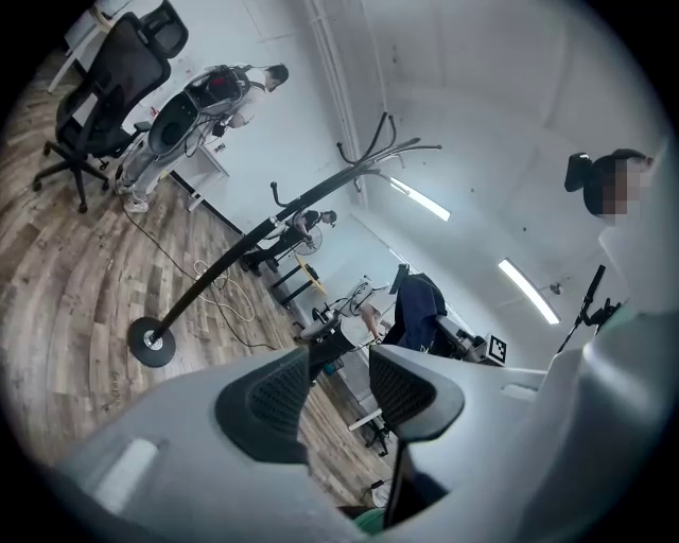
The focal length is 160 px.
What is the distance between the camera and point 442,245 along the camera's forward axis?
11.050 feet

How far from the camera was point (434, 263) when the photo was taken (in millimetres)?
3386

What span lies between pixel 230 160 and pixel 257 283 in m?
2.089

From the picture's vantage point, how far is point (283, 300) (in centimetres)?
282.6

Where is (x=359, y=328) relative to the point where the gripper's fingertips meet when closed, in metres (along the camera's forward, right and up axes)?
(1.188, 0.163, -0.438)

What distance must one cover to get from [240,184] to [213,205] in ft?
2.012

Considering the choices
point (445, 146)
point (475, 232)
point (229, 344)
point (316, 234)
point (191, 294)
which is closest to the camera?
point (191, 294)

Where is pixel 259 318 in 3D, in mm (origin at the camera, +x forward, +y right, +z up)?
(1833, -992, -607)

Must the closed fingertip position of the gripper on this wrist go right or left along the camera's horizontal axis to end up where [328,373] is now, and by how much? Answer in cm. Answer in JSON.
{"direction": "left", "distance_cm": 18.3}

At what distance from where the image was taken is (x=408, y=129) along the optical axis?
7.786 feet

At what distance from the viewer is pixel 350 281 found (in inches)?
135.95

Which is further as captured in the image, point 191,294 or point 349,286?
point 349,286

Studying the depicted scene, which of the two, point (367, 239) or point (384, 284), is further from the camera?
point (367, 239)

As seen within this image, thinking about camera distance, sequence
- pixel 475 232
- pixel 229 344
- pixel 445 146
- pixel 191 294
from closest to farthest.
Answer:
pixel 191 294
pixel 229 344
pixel 445 146
pixel 475 232

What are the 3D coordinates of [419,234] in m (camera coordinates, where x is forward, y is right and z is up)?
(3.647, 1.989, 0.874)

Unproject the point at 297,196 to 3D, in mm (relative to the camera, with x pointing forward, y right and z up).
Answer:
(3284, -909, 1626)

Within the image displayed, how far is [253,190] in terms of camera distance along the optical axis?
2.606 m

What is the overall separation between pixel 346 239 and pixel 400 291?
12.100 feet

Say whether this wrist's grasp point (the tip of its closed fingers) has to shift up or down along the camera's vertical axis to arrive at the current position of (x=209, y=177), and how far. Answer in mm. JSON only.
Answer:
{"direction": "up", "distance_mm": 1560}

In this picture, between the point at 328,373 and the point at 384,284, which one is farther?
the point at 384,284

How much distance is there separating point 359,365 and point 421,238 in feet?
10.517

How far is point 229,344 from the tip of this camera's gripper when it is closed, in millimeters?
1505

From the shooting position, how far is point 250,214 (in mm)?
2923

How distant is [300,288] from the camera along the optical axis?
117.02 inches

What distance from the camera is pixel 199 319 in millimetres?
998

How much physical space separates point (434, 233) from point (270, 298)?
3715 millimetres

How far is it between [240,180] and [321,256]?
2362 millimetres
